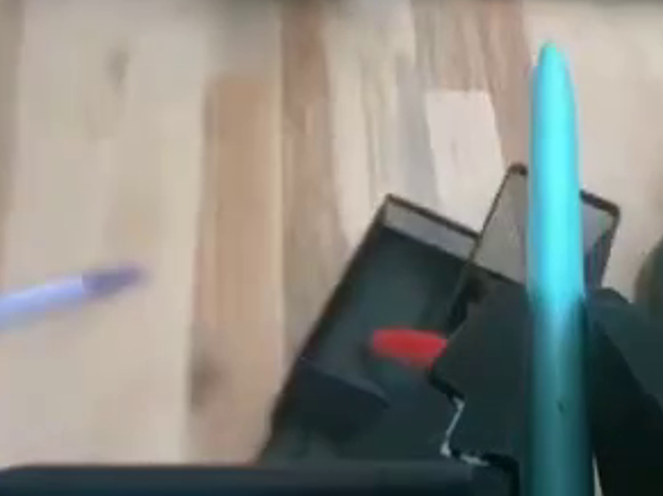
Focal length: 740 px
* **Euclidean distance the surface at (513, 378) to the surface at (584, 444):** 2.0 cm
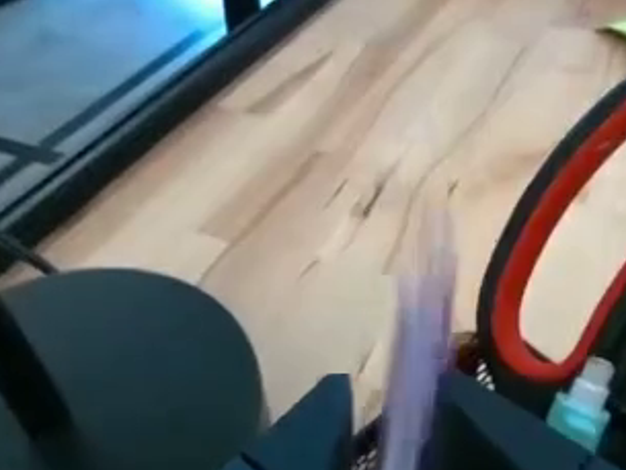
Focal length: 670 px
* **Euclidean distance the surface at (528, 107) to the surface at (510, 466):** 37.4 cm
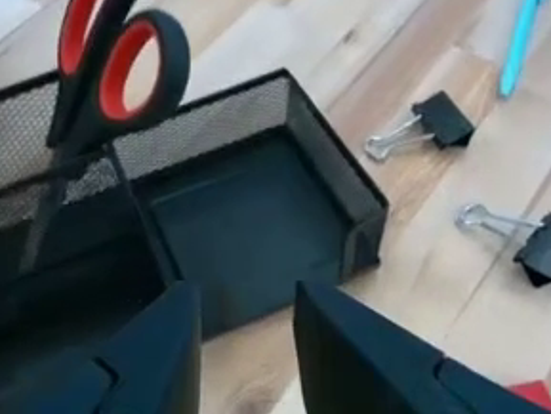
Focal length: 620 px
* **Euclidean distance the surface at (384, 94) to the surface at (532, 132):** 8.6 cm
